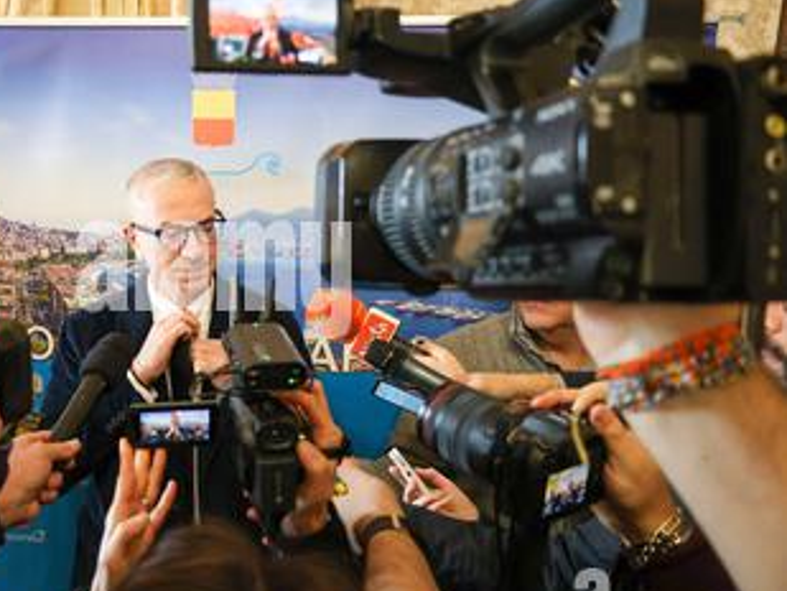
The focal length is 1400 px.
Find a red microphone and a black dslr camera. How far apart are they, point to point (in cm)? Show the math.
Red microphone: at (350, 319), depth ~ 205.3 cm
Black dslr camera: at (495, 439), depth ~ 123.1 cm
Difference across the image ~ 10.6 cm
Depth difference = 205.3 - 123.1 = 82.2 cm
Straight-line distance = sqrt(difference across the image**2 + depth difference**2) = sqrt(10.6**2 + 82.2**2) = 82.9 cm
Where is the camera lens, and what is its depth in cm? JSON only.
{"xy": [416, 207], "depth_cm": 104.4}
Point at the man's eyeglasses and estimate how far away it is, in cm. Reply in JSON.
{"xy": [184, 233], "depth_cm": 189.3}
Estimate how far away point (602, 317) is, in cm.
97.3
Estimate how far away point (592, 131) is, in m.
0.87
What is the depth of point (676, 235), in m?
0.89
